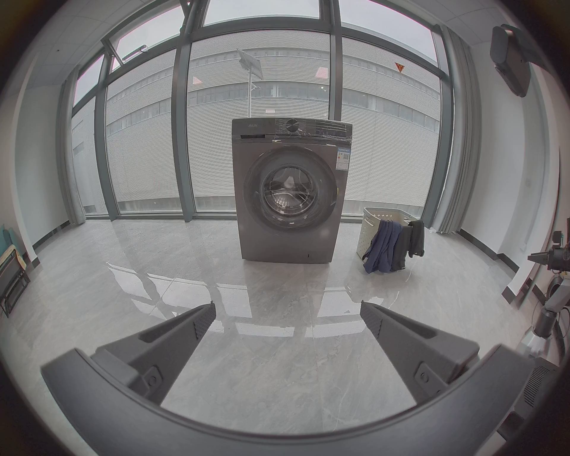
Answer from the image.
how wide would u say the washing machine near (289,164) is
[inches] Return JSON. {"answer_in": 22.6}
How far apart, point to point, are the laundry basket near (373,219) and the washing machine near (289,164) in inches? Return JSON. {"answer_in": 23.4}
Which one is farther, camera-wise: the laundry basket near (373,219) or the washing machine near (289,164)? Return JSON. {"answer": "laundry basket"}
